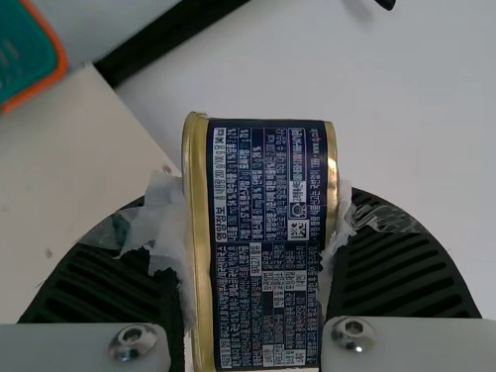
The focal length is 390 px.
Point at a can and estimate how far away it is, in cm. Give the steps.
Location: (267, 245)
Edge pixels: (258, 119), (271, 368)
Span in the image = √((271 - 258)² + (368 - 119)²) = 249 px
Real span ≈ 7.7 cm
Depth = focal length · real span / span in the image = 390 · 7.7 / 249 = 12.1 cm
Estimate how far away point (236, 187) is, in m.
0.11
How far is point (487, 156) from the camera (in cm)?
54.3
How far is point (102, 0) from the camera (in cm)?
51.3
